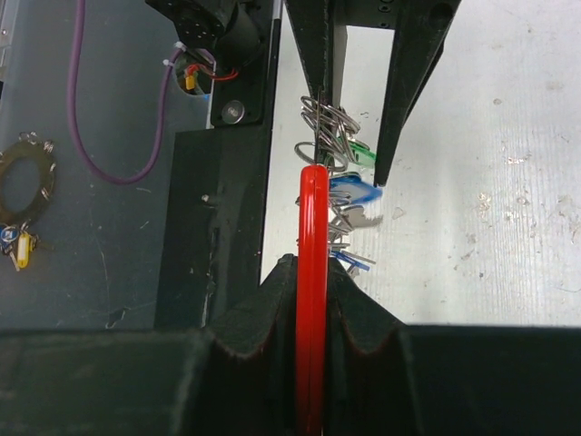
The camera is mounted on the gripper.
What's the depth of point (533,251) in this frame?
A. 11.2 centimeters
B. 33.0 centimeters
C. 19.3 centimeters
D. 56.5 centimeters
B. 33.0 centimeters
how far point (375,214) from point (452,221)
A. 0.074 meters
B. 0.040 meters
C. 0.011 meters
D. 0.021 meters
A. 0.074 meters
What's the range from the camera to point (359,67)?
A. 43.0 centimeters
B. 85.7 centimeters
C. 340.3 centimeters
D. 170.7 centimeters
A. 43.0 centimeters
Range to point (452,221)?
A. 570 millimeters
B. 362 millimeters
B. 362 millimeters
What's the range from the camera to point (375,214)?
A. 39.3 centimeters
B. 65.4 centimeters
A. 39.3 centimeters
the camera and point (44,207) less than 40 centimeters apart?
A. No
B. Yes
A. No
